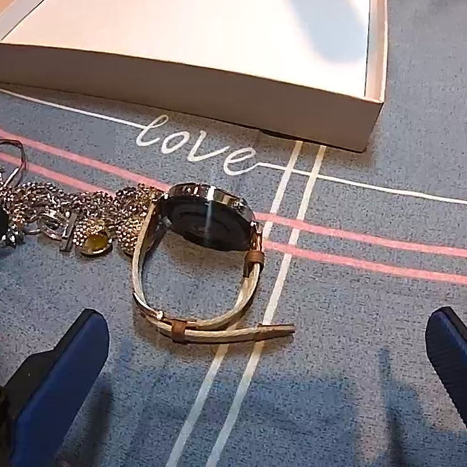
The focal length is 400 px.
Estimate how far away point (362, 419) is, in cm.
13.3
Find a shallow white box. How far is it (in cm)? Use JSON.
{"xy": [256, 24], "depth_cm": 27.3}
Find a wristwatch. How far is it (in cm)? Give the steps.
Location: (213, 218)
Edges: (171, 188), (224, 343)
Span in the image = sqrt((224 - 171)^2 + (343 - 188)^2) = 164 px
True span ≈ 6.6 cm
Distance = focal length * true span / span in the image = 400 * 6.6 / 164 = 16.1 cm
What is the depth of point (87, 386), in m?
0.093
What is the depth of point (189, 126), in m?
0.216
